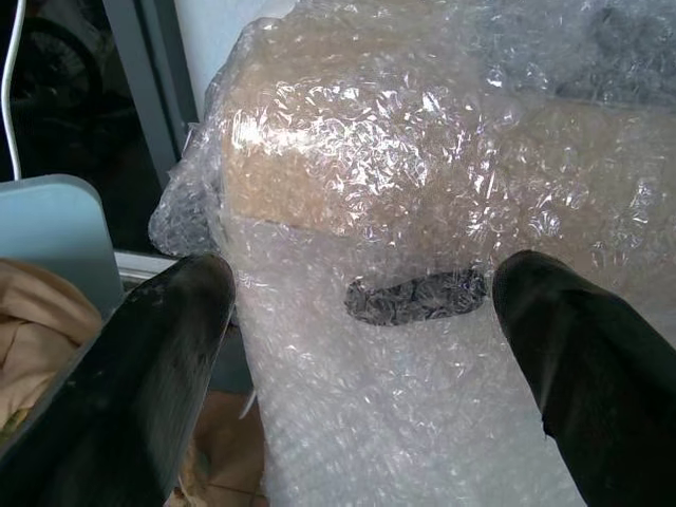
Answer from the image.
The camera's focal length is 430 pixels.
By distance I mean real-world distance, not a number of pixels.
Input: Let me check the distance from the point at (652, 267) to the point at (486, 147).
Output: 6.1 centimeters
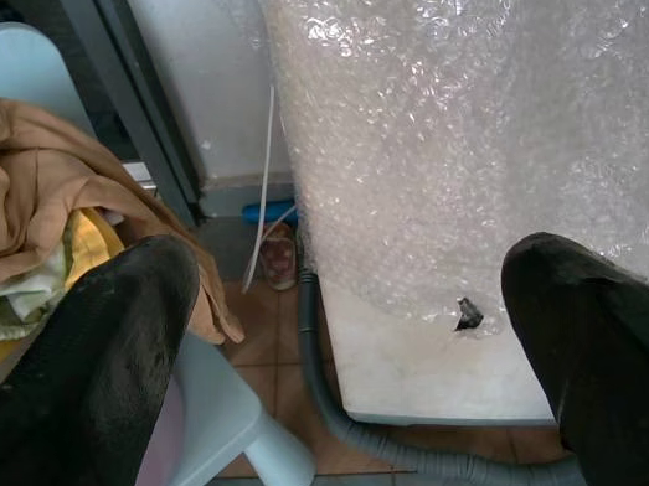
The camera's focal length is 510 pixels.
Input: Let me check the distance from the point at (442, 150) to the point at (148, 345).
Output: 25.6 centimeters
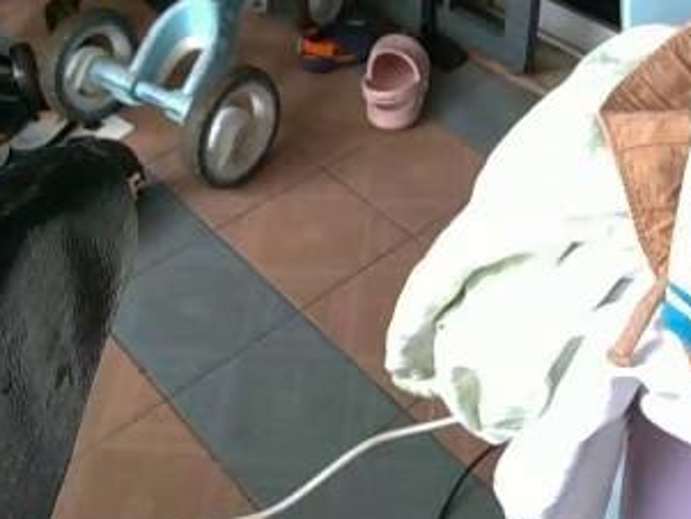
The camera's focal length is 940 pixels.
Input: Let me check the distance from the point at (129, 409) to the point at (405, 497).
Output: 32.5 centimeters
